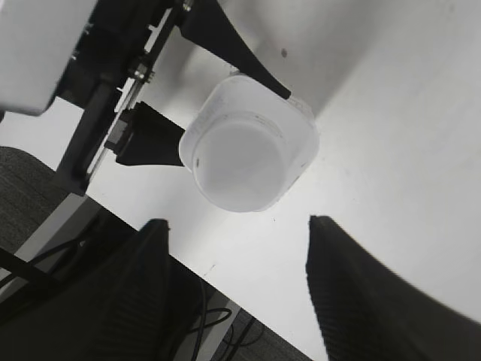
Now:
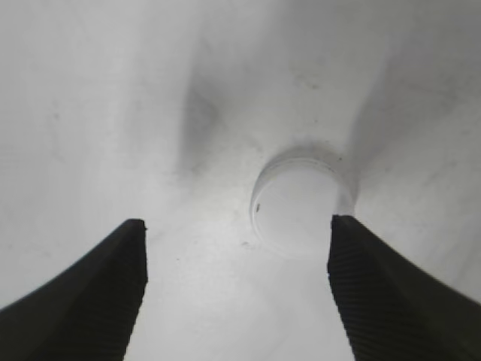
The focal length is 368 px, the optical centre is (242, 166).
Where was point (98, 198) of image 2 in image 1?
[410, 148]
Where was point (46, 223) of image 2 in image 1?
[361, 152]
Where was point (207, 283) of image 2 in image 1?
[444, 224]
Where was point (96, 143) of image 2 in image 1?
[435, 116]
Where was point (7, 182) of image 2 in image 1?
[355, 119]
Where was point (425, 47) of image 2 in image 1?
out of view
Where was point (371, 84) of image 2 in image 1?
out of view
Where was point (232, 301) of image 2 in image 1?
[453, 241]
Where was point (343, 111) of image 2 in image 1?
out of view
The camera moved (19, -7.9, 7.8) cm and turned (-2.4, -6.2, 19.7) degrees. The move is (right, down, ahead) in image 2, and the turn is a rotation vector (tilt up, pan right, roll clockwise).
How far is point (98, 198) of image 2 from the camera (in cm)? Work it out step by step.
In image 1: (410, 148)
Lens distortion: small
With the camera's turn undone = (410, 148) rotated by (2.4, 6.2, -19.7) degrees = (441, 65)
Parallax in x = 441 - 98 = 343 px
Pixels from centre = 441 - 242 = 199 px
Depth = (focal length * move right - pixels from centre * move ahead) / parallax = (368 * 19 - 199 * 7.8) / 343 = (6992 - 1552.2) / 343 = 5439.8 / 343 = 15.9 cm
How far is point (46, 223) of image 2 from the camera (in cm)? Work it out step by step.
In image 1: (361, 152)
Lens distortion: small
With the camera's turn undone = (361, 152) rotated by (2.4, 6.2, -19.7) degrees = (392, 88)
Parallax in x = 392 - 46 = 346 px
Pixels from centre = 392 - 242 = 150 px
Depth = (focal length * move right - pixels from centre * move ahead) / parallax = (368 * 19 - 150 * 7.8) / 346 = (6992 - 1170) / 346 = 5822 / 346 = 16.8 cm
